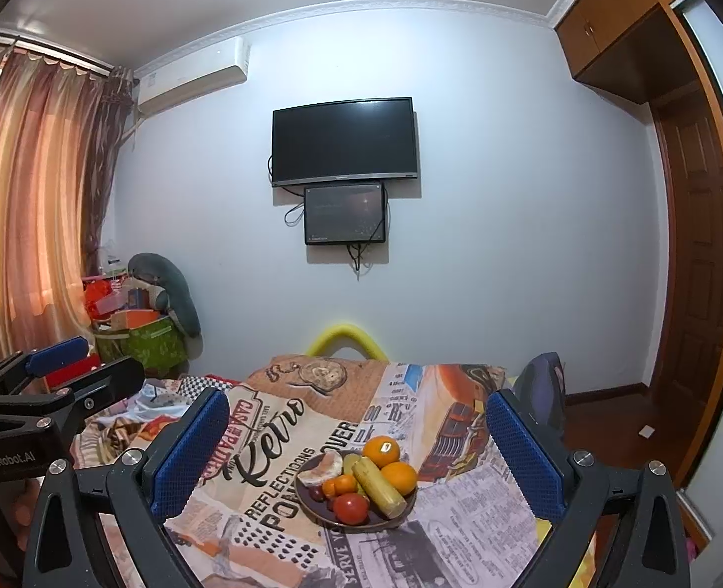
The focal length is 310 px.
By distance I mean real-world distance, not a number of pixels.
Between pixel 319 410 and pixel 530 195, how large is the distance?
145.4 centimetres

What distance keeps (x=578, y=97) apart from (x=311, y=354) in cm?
225.3

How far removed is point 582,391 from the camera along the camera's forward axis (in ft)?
4.988

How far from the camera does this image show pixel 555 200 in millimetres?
1379

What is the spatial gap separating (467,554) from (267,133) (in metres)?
1.858

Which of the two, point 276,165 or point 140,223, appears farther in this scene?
point 140,223

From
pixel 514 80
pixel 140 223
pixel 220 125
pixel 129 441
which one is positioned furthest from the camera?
pixel 140 223

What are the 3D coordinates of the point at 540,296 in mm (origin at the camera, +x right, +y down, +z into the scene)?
(968, 7, 1469)

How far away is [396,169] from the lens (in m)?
1.394

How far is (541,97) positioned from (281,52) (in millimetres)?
1554

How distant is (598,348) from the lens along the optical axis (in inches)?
57.83

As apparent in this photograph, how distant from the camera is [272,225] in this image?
1.569m

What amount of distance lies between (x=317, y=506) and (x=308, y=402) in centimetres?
33.2

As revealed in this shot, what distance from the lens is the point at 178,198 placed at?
1.599m

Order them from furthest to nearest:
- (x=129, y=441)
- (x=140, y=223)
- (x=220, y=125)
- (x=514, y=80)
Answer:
(x=140, y=223) → (x=220, y=125) → (x=514, y=80) → (x=129, y=441)

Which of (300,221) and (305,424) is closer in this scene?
(305,424)

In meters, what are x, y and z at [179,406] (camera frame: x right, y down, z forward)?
(-0.552, 0.334, 0.770)

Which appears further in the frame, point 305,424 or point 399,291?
point 399,291

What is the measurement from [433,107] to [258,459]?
166.8 cm

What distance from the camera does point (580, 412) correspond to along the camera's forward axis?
1.440 metres

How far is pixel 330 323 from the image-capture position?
161.5cm

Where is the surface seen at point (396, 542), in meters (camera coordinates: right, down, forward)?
(0.050, 0.340, 0.321)

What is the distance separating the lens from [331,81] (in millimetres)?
1412
